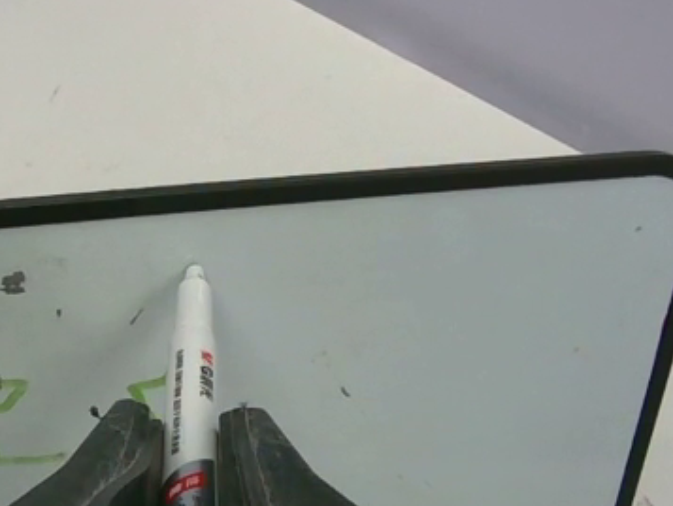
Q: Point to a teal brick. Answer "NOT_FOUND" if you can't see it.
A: NOT_FOUND
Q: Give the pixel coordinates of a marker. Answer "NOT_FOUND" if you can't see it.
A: x=191, y=389
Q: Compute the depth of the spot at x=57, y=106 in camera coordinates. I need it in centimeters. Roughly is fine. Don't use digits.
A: Fifty centimetres
